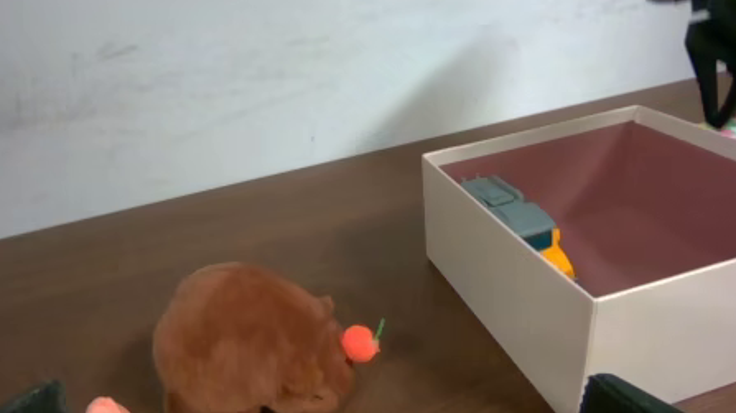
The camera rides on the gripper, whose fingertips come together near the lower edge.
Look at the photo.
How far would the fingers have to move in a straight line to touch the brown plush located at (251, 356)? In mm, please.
around 197 millimeters
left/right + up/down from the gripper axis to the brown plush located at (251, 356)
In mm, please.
left by 42 millimeters and down by 119 millimeters
